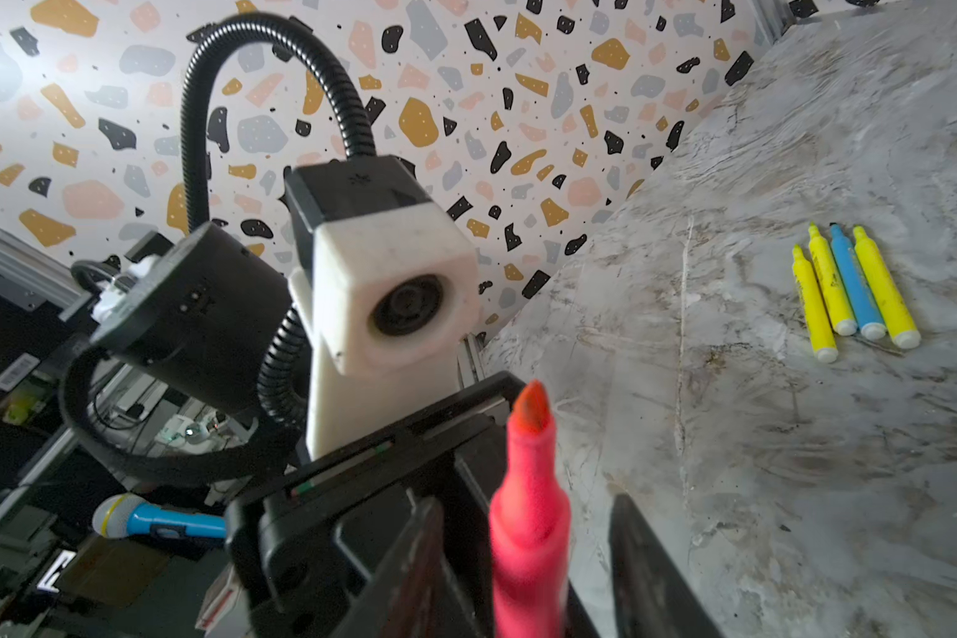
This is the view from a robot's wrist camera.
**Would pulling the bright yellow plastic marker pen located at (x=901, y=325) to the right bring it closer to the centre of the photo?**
No

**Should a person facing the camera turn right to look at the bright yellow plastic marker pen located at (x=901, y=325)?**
No

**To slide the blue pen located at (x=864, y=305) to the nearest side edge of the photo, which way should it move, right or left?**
Right

